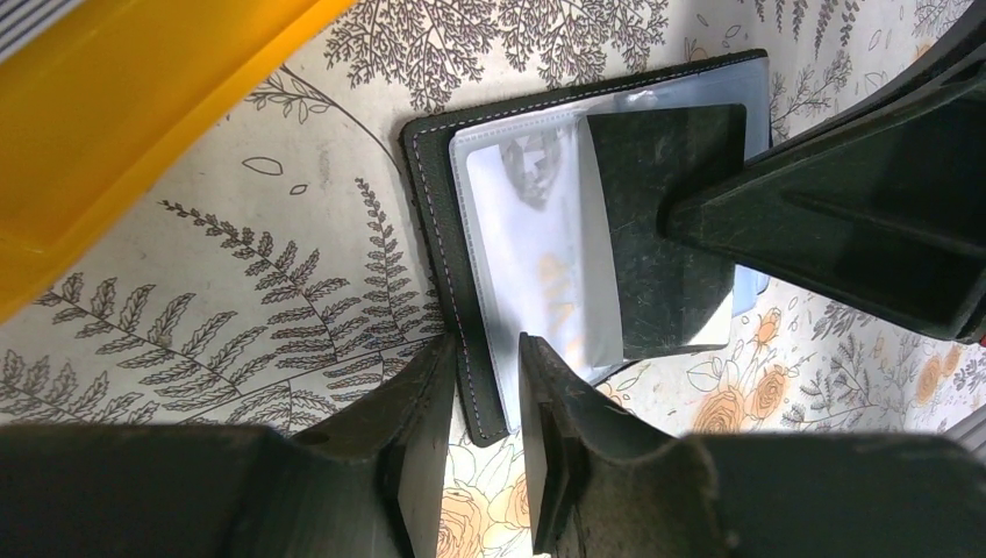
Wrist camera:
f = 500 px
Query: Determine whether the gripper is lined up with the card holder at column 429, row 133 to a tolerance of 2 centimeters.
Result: nope
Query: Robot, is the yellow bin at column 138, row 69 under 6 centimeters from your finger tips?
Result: nope
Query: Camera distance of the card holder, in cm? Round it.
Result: 13 centimeters
